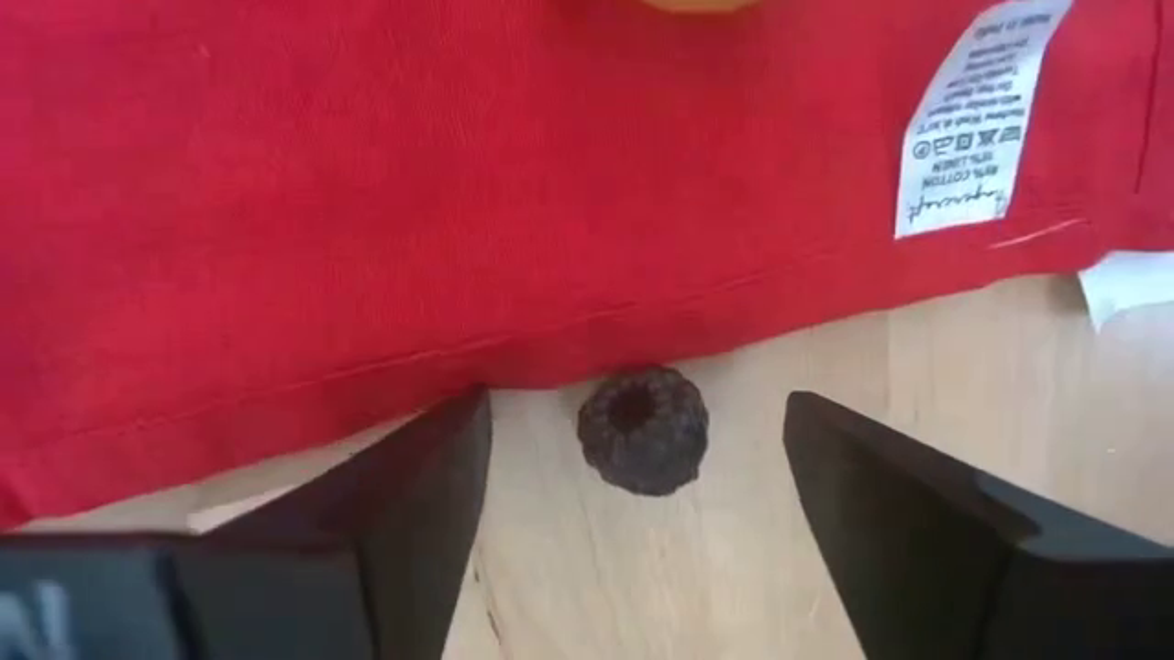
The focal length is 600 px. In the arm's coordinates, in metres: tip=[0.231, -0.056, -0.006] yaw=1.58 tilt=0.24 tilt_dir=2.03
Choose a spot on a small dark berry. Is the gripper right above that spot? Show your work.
Small dark berry: at (641, 429)
Where the gripper would land: (641, 430)
Offset right in the image ≈ -0.002 m
Offset up in the image ≈ 0.004 m
Image right, in the arm's axes = (cos(yaw), sin(yaw)) = (cos(1.58), sin(1.58)) = (-0.009, 1.000)
Image up, in the arm's axes = (-sin(yaw), cos(yaw)) = (-1.000, -0.009)
Move = offset right · image right + offset up · image up = -0.002 · (-0.009, 1.000) + 0.004 · (-1.000, -0.009) = (-0.004, -0.002) m
Goal = tip + move = (0.231, -0.056) + (-0.004, -0.002) = (0.227, -0.058) m
Distance to move = √((-0.004)² + (-0.002)²) = 0.004 m
Lined up (within 0.02 m)? 0.004 < 0.02, so yes
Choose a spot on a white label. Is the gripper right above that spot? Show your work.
White label: at (973, 110)
Where the gripper would land: (641, 430)
Offset right in the image ≈ 0.062 m
Offset up in the image ≈ 0.056 m
Image right, in the arm's axes = (cos(yaw), sin(yaw)) = (cos(1.58), sin(1.58)) = (-0.009, 1.000)
Image up, in the arm's axes = (-sin(yaw), cos(yaw)) = (-1.000, -0.009)
Move = offset right · image right + offset up · image up = 0.062 · (-0.009, 1.000) + 0.056 · (-1.000, -0.009) = (-0.057, 0.061) m
Goal = tip + move = (0.231, -0.056) + (-0.057, 0.061) = (0.174, 0.005) m
Distance to move = √((-0.057)² + 0.061²) = 0.083 m
Lined up (within 0.02 m)? 0.083 ≥ 0.02, so no
